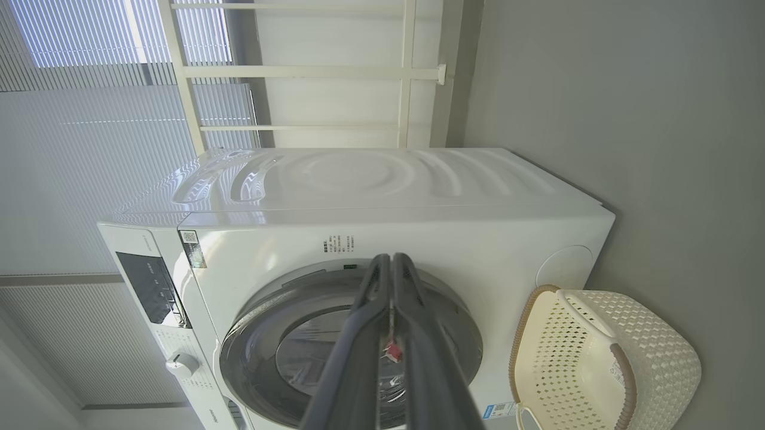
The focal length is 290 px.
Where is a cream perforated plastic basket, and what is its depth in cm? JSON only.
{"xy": [606, 368], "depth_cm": 49.4}
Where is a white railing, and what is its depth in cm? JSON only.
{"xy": [404, 73], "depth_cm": 102.0}
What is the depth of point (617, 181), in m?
0.468
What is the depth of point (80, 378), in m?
1.702
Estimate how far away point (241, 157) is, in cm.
62.6
